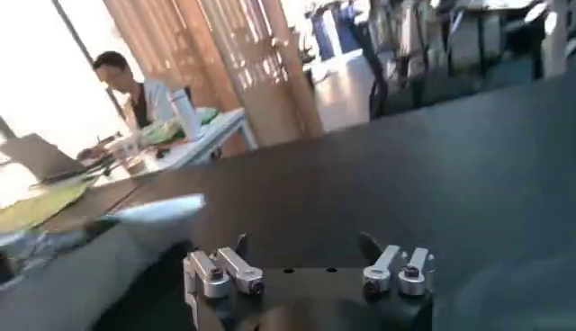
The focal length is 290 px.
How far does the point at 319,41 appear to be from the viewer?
5336 mm

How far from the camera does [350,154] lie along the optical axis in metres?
0.529

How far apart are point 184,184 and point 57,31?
3950 mm

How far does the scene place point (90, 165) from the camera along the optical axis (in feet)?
4.691

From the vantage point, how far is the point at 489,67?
10.042 feet

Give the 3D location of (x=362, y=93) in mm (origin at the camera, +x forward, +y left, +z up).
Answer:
(4043, -994, 1050)

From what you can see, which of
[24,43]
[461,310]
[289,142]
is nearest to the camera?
[461,310]

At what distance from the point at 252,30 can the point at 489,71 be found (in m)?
2.415

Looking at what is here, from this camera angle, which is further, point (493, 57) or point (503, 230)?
point (493, 57)

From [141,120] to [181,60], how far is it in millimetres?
793

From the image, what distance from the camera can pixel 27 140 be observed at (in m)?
1.322

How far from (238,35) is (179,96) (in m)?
1.418

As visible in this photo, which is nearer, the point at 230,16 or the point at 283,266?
the point at 283,266

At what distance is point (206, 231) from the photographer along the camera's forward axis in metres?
0.470

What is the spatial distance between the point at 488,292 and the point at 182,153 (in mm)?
951

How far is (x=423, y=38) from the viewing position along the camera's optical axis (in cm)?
207.7

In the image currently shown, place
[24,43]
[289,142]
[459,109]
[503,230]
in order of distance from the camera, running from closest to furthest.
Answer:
[503,230] < [459,109] < [289,142] < [24,43]

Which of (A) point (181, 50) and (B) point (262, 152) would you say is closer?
(B) point (262, 152)

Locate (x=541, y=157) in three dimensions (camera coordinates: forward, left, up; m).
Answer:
(0.338, -0.293, 0.013)

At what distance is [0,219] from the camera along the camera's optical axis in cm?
105.9

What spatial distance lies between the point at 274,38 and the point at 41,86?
2848 mm

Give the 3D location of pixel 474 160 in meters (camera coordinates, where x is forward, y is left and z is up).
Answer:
(0.378, -0.240, 0.011)

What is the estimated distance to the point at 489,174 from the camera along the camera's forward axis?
34.4 centimetres
